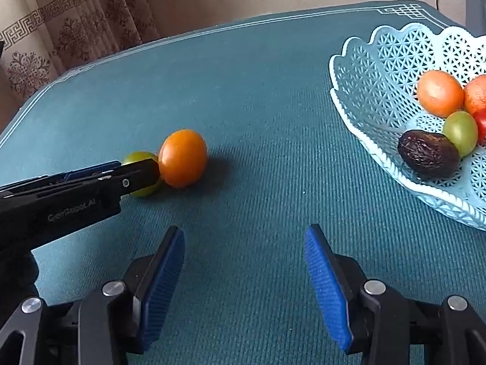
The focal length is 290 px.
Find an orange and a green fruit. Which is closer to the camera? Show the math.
Orange: pixel (182, 157), depth ≈ 20.2 cm
Green fruit: pixel (460, 128), depth ≈ 15.3 cm
Depths: 15.3 < 20.2
Answer: green fruit
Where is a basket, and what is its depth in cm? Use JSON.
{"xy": [374, 76], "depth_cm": 20.7}
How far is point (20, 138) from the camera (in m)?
0.36
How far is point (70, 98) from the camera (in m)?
0.42
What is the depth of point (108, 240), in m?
0.20
